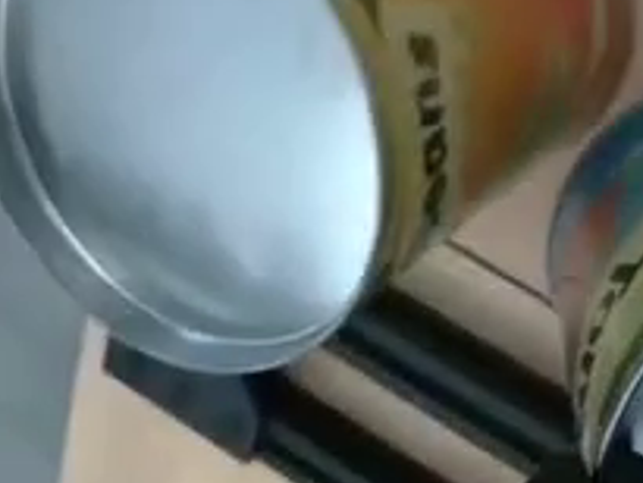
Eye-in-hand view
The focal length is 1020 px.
Is it the surface at (x=506, y=324) or the surface at (x=58, y=362) that's closer to the camera?
the surface at (x=506, y=324)
Which is nearer in depth, the surface at (x=346, y=236) or the surface at (x=14, y=450)?
the surface at (x=346, y=236)
I'd like to know the distance between the surface at (x=346, y=236) and the surface at (x=346, y=170). Answer in mm.
9 mm
Using depth, how far is the surface at (x=95, y=381) from the surface at (x=537, y=14), in mm?
276 mm
Which is closer to the camera if you compare the surface at (x=95, y=381) and the surface at (x=537, y=14)?
the surface at (x=537, y=14)
